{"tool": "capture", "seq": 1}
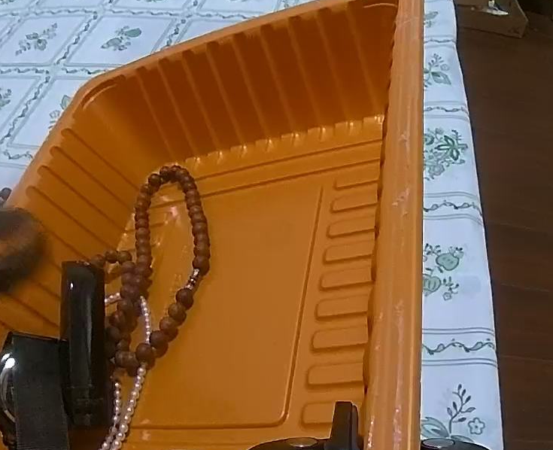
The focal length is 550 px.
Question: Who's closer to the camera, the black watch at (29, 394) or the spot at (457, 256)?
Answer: the black watch at (29, 394)

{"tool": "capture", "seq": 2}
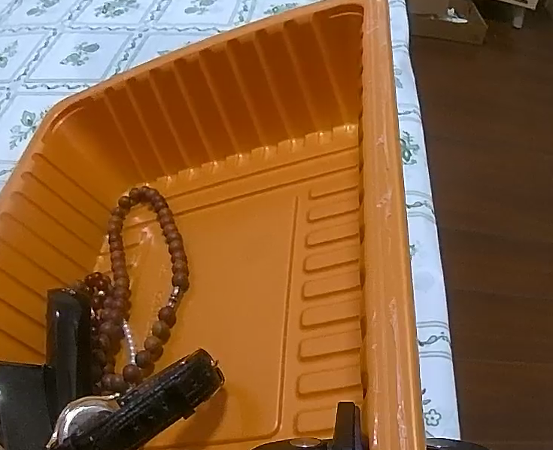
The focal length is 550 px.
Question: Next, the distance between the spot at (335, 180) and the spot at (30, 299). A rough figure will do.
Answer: 16 centimeters

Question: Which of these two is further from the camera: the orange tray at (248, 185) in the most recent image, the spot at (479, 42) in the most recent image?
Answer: the spot at (479, 42) in the most recent image

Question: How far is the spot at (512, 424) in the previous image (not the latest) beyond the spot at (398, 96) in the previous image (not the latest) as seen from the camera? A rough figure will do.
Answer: 58 centimeters

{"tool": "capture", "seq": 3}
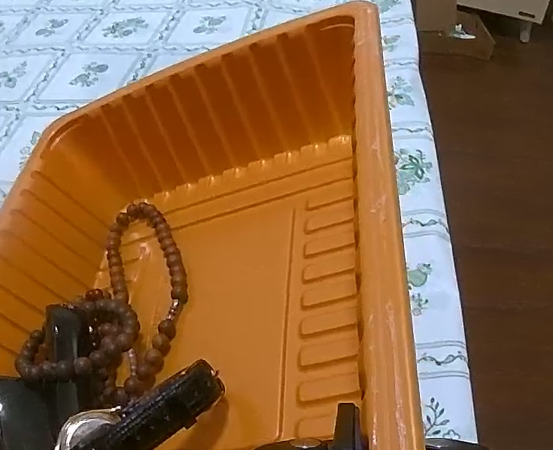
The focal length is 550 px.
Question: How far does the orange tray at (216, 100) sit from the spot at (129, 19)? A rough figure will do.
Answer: 30 centimeters

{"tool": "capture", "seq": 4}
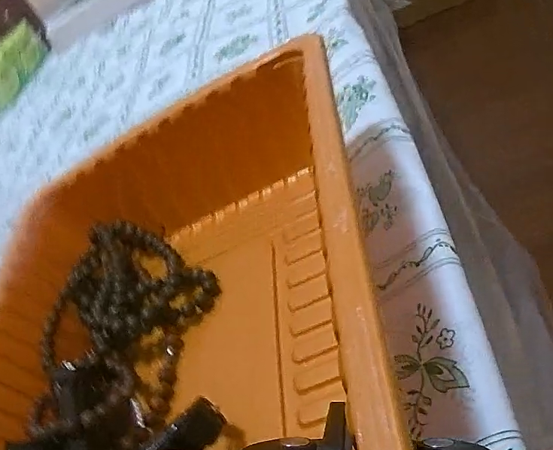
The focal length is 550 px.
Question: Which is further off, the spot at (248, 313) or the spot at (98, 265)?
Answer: the spot at (98, 265)

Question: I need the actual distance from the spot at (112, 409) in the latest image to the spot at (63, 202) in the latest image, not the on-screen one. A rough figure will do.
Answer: 15 centimeters

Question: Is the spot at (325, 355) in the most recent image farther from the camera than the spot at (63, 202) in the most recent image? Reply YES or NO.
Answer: NO

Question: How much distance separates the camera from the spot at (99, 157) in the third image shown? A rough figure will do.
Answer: 31 centimeters

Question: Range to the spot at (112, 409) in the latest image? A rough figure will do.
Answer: 21 centimeters

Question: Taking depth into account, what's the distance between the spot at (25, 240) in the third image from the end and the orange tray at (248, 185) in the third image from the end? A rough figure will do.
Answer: 12 centimeters

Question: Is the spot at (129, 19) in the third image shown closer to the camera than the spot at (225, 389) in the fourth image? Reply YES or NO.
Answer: NO

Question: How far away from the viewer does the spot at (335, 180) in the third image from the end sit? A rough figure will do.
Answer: 26 centimeters

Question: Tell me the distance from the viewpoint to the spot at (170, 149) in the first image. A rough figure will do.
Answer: 33 centimeters

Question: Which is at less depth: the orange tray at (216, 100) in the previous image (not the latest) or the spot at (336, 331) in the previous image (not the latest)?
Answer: the spot at (336, 331) in the previous image (not the latest)

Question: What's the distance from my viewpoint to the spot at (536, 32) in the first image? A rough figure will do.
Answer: 152 centimeters

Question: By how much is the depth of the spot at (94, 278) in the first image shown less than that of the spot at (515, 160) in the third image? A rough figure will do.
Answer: 98 centimeters

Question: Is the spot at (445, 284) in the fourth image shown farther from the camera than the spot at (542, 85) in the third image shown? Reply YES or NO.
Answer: NO

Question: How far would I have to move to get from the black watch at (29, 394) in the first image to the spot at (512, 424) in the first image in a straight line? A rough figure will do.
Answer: 76 centimeters

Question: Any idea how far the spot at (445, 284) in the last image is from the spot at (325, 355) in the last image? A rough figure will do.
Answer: 5 centimeters

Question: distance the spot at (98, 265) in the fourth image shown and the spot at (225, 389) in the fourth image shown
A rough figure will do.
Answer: 12 centimeters

